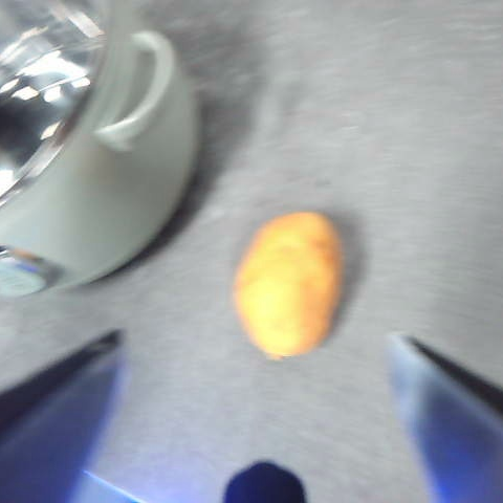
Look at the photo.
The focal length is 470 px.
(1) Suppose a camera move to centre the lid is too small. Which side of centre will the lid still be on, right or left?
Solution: left
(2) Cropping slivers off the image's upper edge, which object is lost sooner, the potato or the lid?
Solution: the lid
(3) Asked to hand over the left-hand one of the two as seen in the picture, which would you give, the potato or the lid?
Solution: the lid
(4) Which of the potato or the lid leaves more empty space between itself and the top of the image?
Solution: the potato
